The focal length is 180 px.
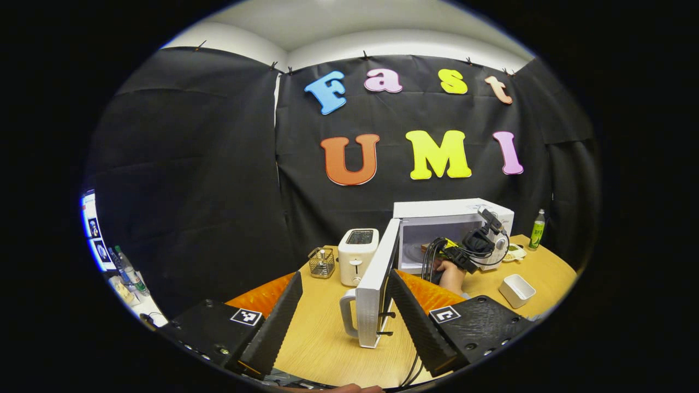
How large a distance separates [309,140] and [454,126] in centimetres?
84.6

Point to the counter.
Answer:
(323, 339)

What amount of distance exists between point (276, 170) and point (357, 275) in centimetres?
78.5

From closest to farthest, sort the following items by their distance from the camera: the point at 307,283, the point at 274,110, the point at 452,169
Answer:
the point at 307,283 → the point at 452,169 → the point at 274,110

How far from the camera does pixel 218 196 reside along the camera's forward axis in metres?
0.672

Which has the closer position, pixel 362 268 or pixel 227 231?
pixel 362 268

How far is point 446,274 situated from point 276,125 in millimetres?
1172

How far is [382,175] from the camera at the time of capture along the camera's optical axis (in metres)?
0.907

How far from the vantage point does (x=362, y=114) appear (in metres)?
0.901

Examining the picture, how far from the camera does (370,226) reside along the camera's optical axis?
928mm

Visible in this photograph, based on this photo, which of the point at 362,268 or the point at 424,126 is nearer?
the point at 362,268

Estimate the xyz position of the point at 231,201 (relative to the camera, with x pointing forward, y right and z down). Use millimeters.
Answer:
(728, -581, 14)

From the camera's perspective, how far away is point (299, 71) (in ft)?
3.026

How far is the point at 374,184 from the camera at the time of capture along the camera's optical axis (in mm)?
916

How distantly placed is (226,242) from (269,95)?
1019 mm

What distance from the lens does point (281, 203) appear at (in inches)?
38.26

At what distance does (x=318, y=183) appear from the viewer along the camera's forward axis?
0.952 metres

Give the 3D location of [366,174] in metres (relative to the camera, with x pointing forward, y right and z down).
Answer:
(0.918, 0.094, -0.147)
